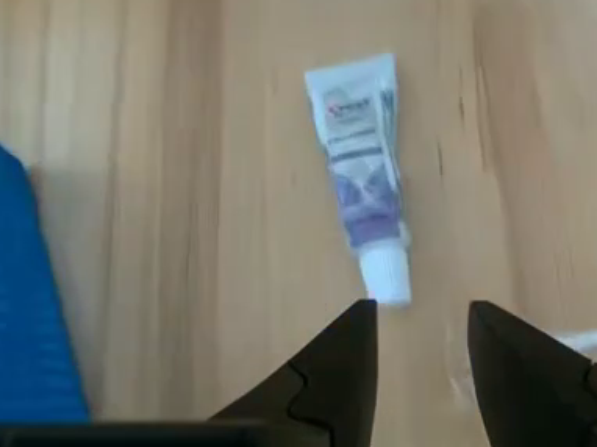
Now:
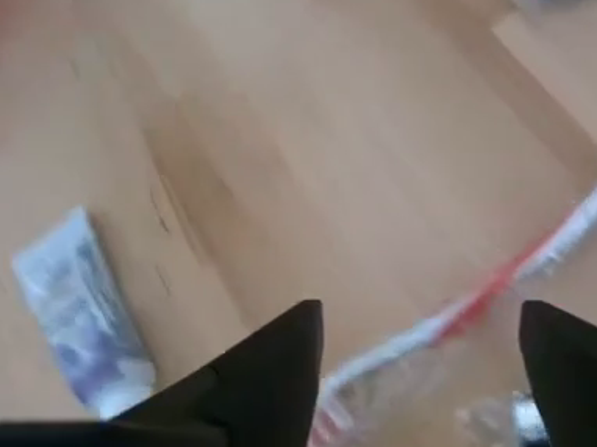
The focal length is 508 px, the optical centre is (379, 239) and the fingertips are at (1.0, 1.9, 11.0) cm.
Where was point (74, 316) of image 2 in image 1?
[365, 156]
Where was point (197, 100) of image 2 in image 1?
[541, 6]
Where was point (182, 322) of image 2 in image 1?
[446, 209]
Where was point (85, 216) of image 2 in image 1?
[393, 65]
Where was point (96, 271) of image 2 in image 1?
[391, 122]
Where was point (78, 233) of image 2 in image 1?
[385, 78]
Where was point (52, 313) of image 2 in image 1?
[339, 142]
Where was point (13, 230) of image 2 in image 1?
[309, 41]
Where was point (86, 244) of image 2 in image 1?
[390, 92]
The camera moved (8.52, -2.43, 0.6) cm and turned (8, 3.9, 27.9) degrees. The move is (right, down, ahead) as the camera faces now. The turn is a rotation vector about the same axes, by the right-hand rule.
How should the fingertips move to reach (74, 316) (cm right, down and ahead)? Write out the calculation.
In image 1: (365, 156)
Lens distortion: small
With the camera's turn undone = (365, 156) rotated by (-8, -3.9, -27.9) degrees = (312, 249)
Shift in x = 312 - 74 = 238 px
Pixels from centre = 312 - 379 = -67 px
Depth = (focal length × move right - pixels from centre × move ahead) / shift = (508 × 8.52 - (-67) × 0.6) / 238 = (4328.16 - (-40.2)) / 238 = 4368.36 / 238 = 18.4 cm
Right of the camera ≈ -11.2 cm
Down from the camera ≈ 2.8 cm
Offset = (right, down, depth) - fingertips = (-11.2, 2.8, 18.4) - (1.0, 1.9, 11.0) = (-12.2, 0.9, 7.4) cm
Between the fingers? no
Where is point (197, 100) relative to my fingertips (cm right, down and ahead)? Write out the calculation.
In image 1: (541, 6)
Lens distortion: small
With the camera's turn undone = (541, 6) rotated by (-8, -3.9, -27.9) degrees = (395, 50)
Shift in x = 395 - 197 = 198 px
Pixels from centre = 395 - 379 = 16 px
Depth = (focal length × move right - pixels from centre × move ahead) / shift = (508 × 8.52 - 16 × 0.6) / 198 = (4328.16 - 9.6) / 198 = 4318.56 / 198 = 21.8 cm
Right of the camera = (x - centre x) × depth / focal length = (197 - 379) × 21.8 / 508 = -7.8 cm
Down from the camera = (y - centre y) × depth / focal length = (100 - 239) × 21.8 / 508 = -6.0 cm
Offset = (right, down, depth) - fingertips = (-7.8, -6.0, 21.8) - (1.0, 1.9, 11.0) = (-8.8, -7.9, 10.8) cm
Between the fingers? no
